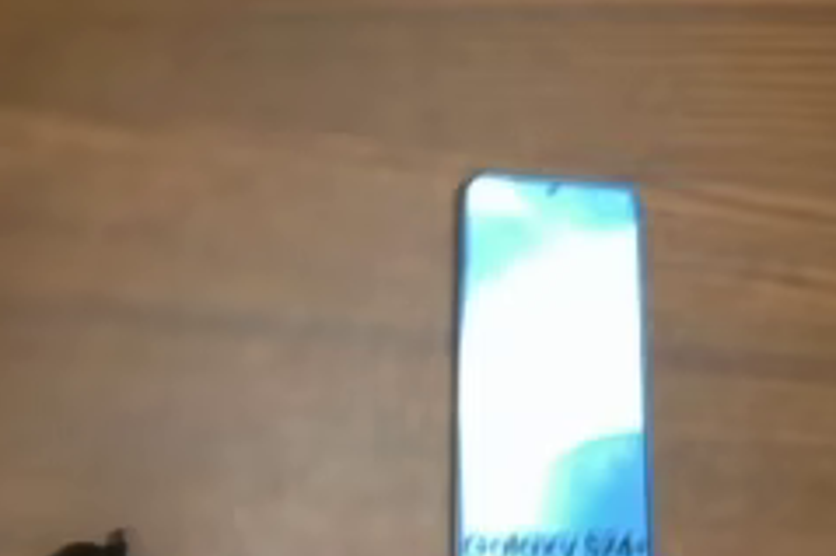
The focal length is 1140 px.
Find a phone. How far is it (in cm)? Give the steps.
Pixel: (554, 424)
Endpoints: (456, 379), (645, 379)
Size in pixels = 645 − 456 = 189 px
Physical size ≈ 7.5 cm
Distance = focal length × physical size ÷ size in pixels = 1140 × 7.5 ÷ 189 = 45.2 cm
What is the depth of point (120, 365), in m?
0.414
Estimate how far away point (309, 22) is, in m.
0.473
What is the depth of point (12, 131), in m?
0.432
